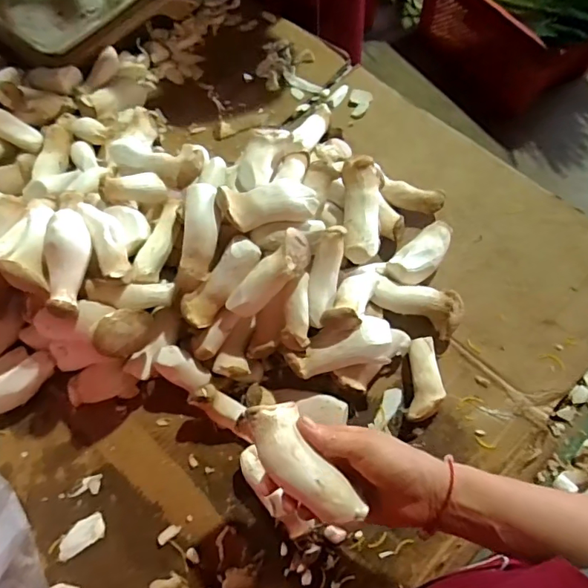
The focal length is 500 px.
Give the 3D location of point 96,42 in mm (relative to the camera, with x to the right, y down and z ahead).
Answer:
(-271, -344, 679)

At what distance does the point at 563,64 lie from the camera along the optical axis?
4.787 feet

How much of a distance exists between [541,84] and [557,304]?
1.154 metres

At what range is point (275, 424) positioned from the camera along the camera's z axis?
39.4cm

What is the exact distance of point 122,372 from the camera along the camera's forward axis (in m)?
0.540

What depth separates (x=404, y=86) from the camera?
1.587 m

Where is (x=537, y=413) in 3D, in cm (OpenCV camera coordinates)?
(26.3, 12.9, 53.6)

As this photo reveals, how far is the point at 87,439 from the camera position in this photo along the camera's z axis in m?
0.550

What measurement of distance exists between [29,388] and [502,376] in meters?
0.525

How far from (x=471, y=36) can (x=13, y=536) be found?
68.86 inches

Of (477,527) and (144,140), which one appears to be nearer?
(477,527)

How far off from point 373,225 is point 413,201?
0.102 m

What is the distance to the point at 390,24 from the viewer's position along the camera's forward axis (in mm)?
1878

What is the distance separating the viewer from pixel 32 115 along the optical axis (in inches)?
25.56

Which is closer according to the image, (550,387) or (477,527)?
(477,527)

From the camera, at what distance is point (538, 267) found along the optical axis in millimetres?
590

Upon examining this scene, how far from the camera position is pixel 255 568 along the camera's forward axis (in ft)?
1.628

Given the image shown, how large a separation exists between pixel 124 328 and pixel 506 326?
0.423m

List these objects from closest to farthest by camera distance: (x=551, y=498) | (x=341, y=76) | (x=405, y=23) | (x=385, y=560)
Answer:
(x=551, y=498), (x=385, y=560), (x=341, y=76), (x=405, y=23)

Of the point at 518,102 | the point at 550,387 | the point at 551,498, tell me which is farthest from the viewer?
the point at 518,102

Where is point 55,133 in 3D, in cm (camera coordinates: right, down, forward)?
(-30.7, -20.7, 63.9)

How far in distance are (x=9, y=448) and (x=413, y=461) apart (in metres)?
0.436
